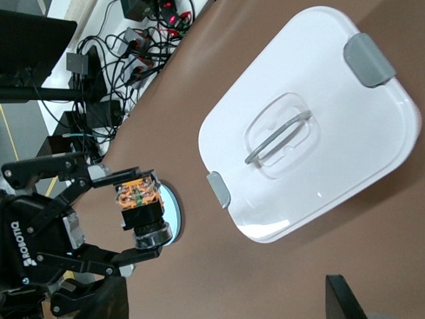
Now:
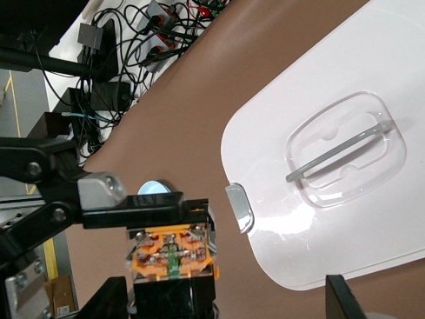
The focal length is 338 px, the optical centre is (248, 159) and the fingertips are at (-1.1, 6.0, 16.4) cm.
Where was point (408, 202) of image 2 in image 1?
[327, 166]
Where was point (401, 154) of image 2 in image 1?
[318, 133]
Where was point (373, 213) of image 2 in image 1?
[307, 177]
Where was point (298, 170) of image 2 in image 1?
[252, 153]
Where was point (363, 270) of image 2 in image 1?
[307, 219]
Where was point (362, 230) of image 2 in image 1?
[302, 190]
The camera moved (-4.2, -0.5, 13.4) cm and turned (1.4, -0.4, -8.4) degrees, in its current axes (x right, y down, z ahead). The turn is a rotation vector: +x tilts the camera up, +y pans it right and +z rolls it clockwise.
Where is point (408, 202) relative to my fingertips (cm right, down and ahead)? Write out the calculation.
In image 1: (327, 166)
Lens distortion: small
Without the rotation = (327, 166) rotated by (-1.4, 0.4, 8.4) degrees = (327, 186)
Disparity in x = 327 - 408 = -81 px
Pixels from centre = 327 - 248 = 79 px
Depth = (focal length * move right - pixels from centre * move ahead) / disparity = (338 * (-4.2) - 79 * 13.4) / (-81) = (-1419.6 - 1058.6) / (-81) = -2478.2 / (-81) = 30.6 cm
Right of the camera ~ 14.6 cm
Down from the camera ~ 4.0 cm
From the fingertips = (right, down, depth) - fingertips = (14.6, 4.0, 30.6) - (-1.1, 6.0, 16.4) = (15.7, -2.0, 14.2) cm
If I closed now, would that point be between the fingertips? no
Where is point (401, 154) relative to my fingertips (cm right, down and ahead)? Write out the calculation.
In image 1: (318, 133)
Lens distortion: small
Without the rotation = (318, 133) rotated by (-1.4, 0.4, 8.4) degrees = (323, 152)
Disparity in x = 323 - 401 = -78 px
Pixels from centre = 323 - 248 = 75 px
Depth = (focal length * move right - pixels from centre * move ahead) / disparity = (338 * (-4.2) - 75 * 13.4) / (-78) = (-1419.6 - 1005) / (-78) = -2424.6 / (-78) = 31.1 cm
Right of the camera ~ 14.2 cm
Down from the camera ~ -0.5 cm
From the fingertips = (right, down, depth) - fingertips = (14.2, -0.5, 31.1) - (-1.1, 6.0, 16.4) = (15.3, -6.5, 14.7) cm
If I closed now, would that point be between the fingertips? no
